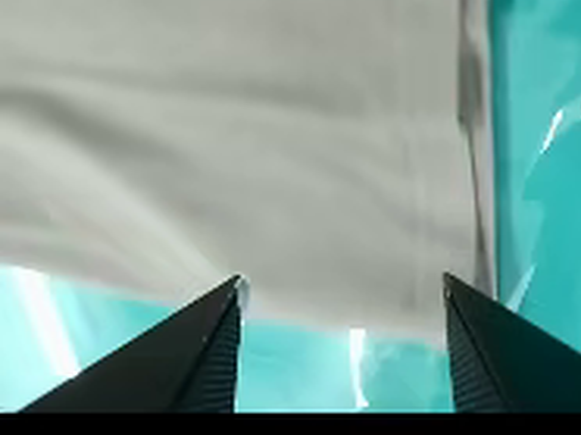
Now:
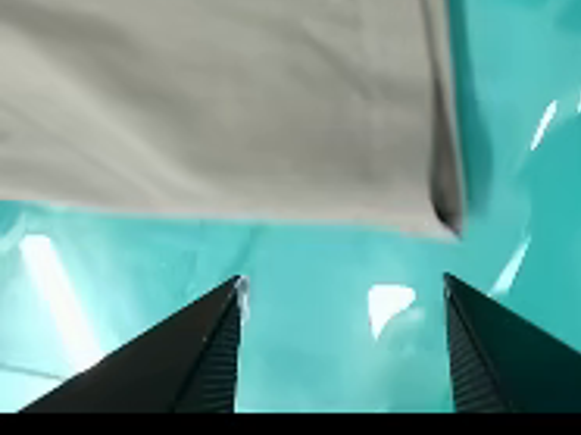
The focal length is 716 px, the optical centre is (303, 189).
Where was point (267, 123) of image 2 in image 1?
[315, 232]
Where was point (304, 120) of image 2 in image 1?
[352, 233]
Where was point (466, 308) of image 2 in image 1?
on the gripper
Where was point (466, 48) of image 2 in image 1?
[513, 189]
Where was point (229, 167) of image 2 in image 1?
[274, 265]
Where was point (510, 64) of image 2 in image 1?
[553, 206]
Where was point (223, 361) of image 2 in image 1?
on the gripper
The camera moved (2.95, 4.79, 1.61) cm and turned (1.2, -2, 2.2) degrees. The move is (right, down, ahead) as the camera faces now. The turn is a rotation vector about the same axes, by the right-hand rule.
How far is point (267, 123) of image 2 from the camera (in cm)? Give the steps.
Same point in image 1: (315, 232)
Lens distortion: small
With the camera's turn undone = (315, 232) rotated by (-1.2, 2, -2.2) degrees = (342, 246)
Shift in y = 246 - 123 = 123 px
Pixels from centre = 246 - 189 = 57 px
Depth = (focal length * move down - pixels from centre * move ahead) / shift = (716 * 4.79 - 57 * 1.61) / 123 = (3429.64 - 91.77) / 123 = 3337.87 / 123 = 27.1 cm
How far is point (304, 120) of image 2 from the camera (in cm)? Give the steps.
Same point in image 1: (352, 233)
Lens distortion: small
With the camera's turn undone = (352, 233) rotated by (-1.2, 2, -2.2) degrees = (379, 246)
Shift in y = 246 - 120 = 126 px
Pixels from centre = 246 - 189 = 57 px
Depth = (focal length * move down - pixels from centre * move ahead) / shift = (716 * 4.79 - 57 * 1.61) / 126 = (3429.64 - 91.77) / 126 = 3337.87 / 126 = 26.5 cm
